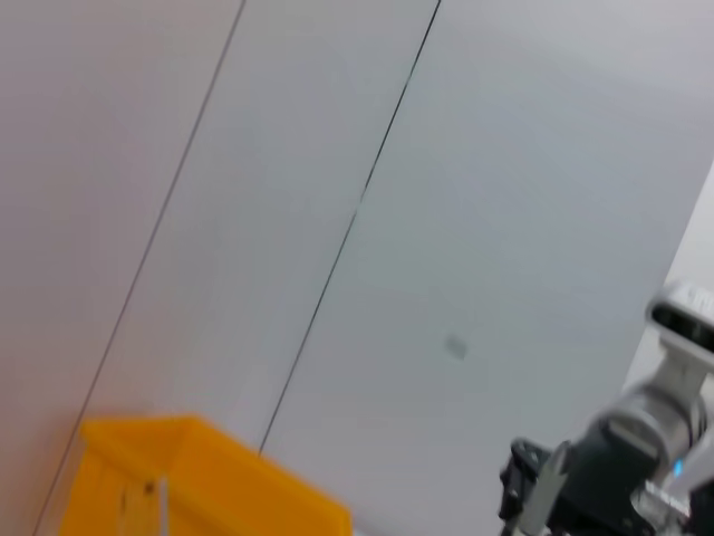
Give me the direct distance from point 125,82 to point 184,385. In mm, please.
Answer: 336
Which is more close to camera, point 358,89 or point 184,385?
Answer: point 184,385
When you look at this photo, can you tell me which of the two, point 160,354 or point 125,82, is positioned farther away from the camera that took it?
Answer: point 160,354
